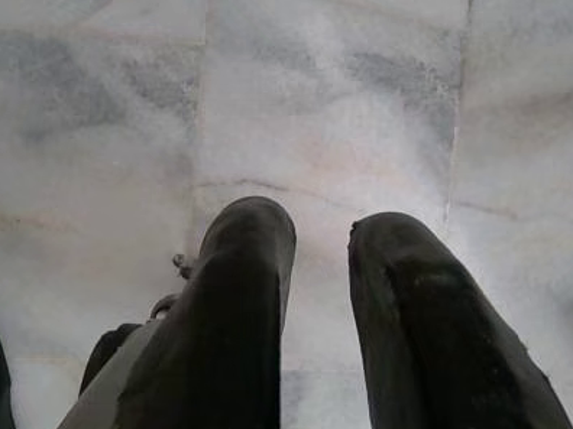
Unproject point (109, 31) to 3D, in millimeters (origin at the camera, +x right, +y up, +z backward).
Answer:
(-197, 204, -637)

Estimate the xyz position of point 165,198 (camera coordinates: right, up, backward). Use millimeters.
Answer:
(-134, 17, -638)

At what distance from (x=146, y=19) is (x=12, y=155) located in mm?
212

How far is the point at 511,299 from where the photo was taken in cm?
65.0

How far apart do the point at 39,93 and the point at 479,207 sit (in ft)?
1.65

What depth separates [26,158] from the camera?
637 millimetres

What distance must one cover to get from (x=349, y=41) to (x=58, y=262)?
1.326 feet

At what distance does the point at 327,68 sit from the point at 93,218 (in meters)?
0.31

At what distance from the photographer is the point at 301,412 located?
0.64m

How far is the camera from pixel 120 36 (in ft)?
2.09

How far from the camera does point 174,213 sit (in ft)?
2.09

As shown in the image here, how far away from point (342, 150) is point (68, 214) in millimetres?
310

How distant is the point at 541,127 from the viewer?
2.130 ft

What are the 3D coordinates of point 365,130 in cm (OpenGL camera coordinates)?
(8.6, 9.3, -64.3)

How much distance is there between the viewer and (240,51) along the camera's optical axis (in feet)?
2.10

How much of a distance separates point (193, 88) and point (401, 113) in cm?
23.2

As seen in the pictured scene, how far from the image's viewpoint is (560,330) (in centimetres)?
65.2

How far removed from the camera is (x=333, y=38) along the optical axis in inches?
25.30
